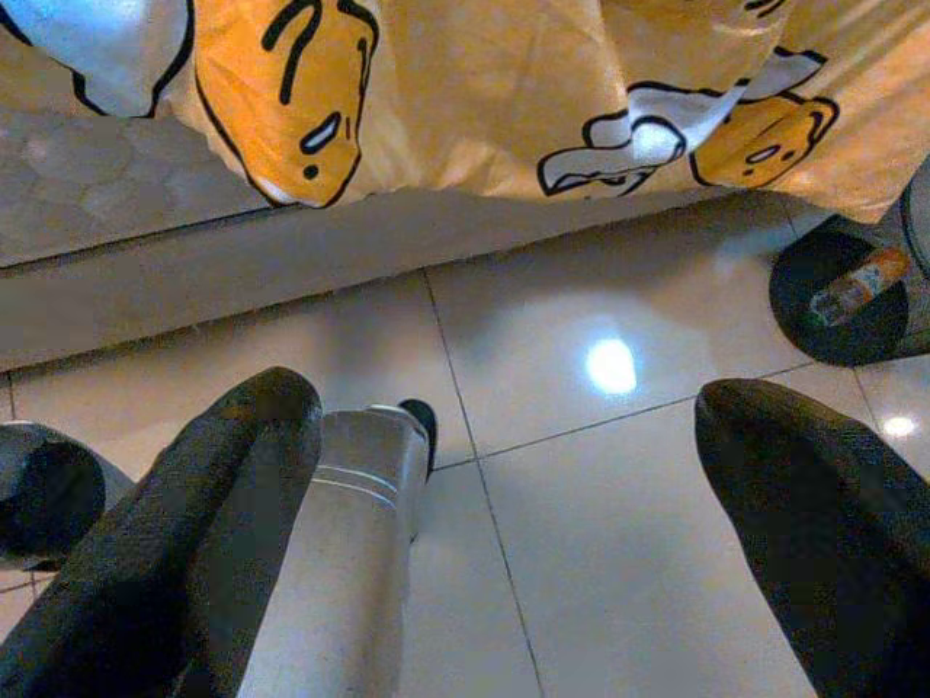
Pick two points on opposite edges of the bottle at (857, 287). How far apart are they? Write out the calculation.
Physical size ≈ 4.3 cm
Opposite edges: (847, 273), (868, 303)
Size in the image = √((868 − 847)² + (303 − 273)²) = 37 px
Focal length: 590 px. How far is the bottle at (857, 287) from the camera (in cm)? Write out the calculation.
Depth = focal length × physical size / size in the image = 590 × 4.3 / 37 = 68.6 cm
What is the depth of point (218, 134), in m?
0.286
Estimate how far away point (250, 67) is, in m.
0.256
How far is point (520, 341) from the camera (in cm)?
74.9
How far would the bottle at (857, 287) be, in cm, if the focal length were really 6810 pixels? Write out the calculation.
Depth = focal length × physical size / size in the image = 6810 × 4.3 / 37 = 791.4 cm
